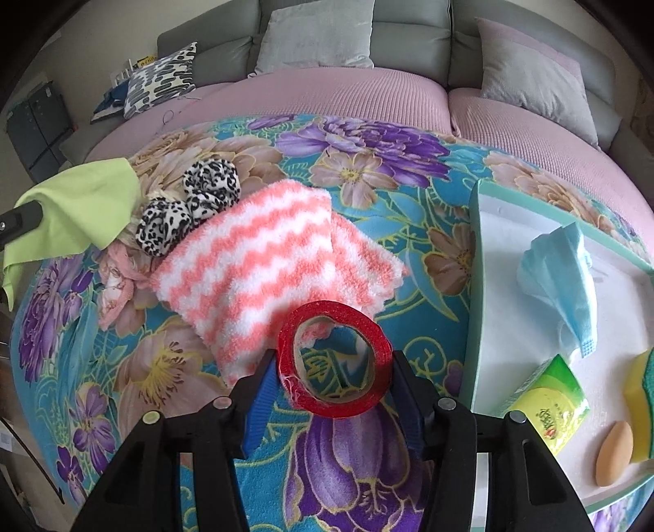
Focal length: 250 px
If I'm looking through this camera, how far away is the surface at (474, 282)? 138 millimeters
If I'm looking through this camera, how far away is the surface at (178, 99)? 631 millimeters
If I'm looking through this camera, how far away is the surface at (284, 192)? 144 millimeters
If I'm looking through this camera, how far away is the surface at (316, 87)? 400 millimeters
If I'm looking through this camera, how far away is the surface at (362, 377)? 131 millimeters
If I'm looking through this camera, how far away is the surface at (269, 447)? 114 millimeters
